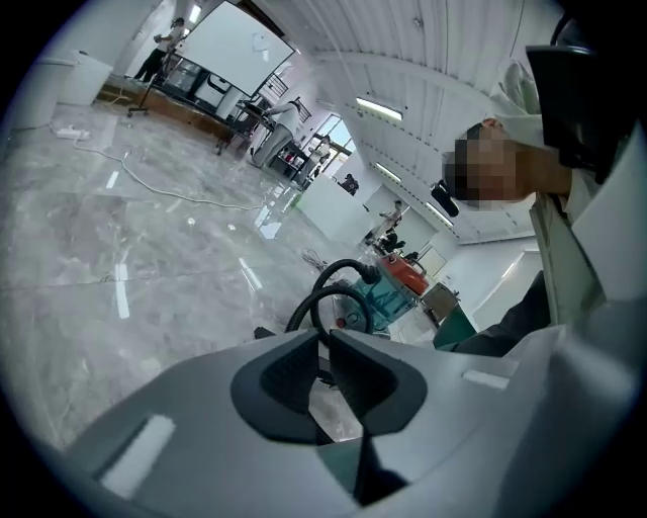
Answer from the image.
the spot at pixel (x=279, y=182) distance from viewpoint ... 263cm
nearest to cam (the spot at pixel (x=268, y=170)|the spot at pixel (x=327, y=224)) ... The spot at pixel (x=327, y=224)
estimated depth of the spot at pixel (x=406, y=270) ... 64cm
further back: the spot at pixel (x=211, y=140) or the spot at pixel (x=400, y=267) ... The spot at pixel (x=211, y=140)
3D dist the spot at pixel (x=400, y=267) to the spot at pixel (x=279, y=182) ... 271cm
